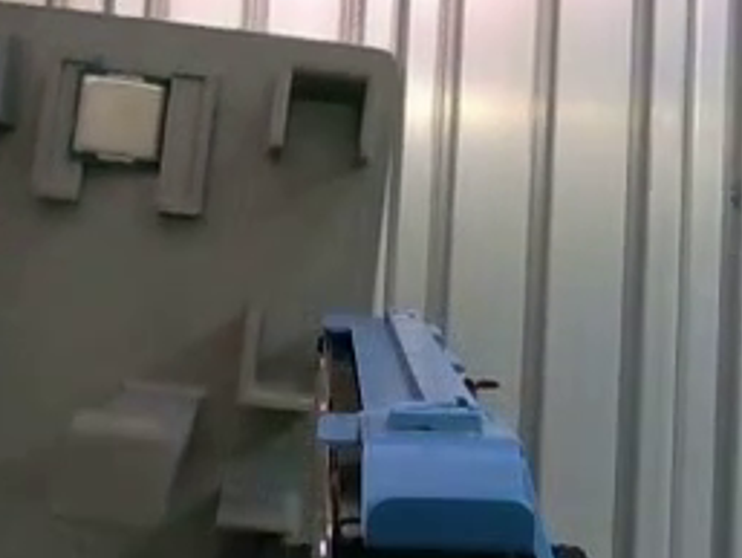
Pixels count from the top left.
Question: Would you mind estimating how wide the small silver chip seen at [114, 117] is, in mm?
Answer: Approx. 33 mm.

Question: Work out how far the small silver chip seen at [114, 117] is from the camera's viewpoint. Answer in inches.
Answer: Approx. 17.4 in.

